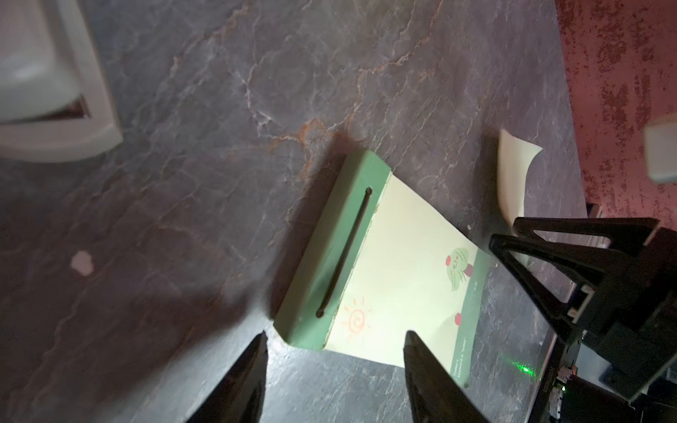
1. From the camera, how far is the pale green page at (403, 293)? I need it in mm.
Roughly 139 mm.
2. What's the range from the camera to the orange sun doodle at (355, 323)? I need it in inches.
About 4.8 in.
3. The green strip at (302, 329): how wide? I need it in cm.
Looks like 2.4 cm.
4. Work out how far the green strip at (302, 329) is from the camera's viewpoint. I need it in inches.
4.1 in, roughly.
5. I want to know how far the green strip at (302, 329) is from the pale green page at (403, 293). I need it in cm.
I'd say 6.5 cm.
